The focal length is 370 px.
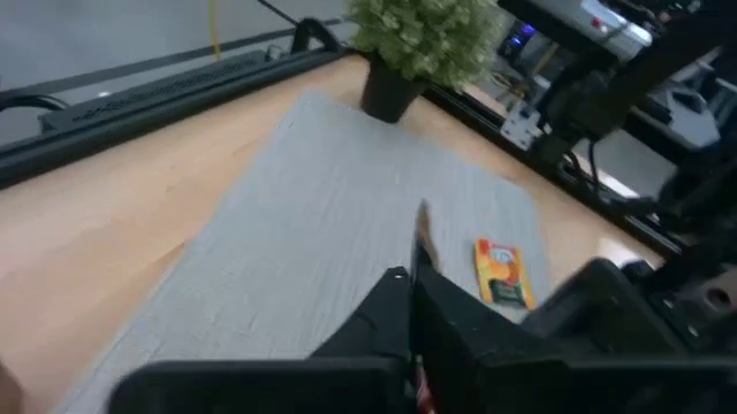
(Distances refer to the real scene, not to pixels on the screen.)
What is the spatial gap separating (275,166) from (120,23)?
2073 millimetres

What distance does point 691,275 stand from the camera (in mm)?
127

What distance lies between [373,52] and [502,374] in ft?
1.544

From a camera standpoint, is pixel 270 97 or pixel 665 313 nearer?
pixel 665 313

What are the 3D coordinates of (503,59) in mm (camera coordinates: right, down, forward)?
(1310, -1503, 3675)

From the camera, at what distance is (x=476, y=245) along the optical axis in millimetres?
422

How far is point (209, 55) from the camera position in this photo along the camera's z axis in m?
1.971

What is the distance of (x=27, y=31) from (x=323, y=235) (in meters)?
2.022

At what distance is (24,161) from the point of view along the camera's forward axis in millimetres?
265

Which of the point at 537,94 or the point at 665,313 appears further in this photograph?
the point at 537,94

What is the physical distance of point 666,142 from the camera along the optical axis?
0.883m

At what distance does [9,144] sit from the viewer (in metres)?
0.266

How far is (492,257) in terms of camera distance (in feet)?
1.383

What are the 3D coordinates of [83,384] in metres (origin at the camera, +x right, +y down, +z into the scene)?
(-0.162, 0.098, 0.207)

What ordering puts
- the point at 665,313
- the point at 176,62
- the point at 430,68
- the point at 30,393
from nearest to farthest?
the point at 665,313 < the point at 30,393 < the point at 430,68 < the point at 176,62

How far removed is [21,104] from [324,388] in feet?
4.750

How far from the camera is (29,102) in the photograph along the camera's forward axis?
3.456 ft

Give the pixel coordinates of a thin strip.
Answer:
(422, 234)
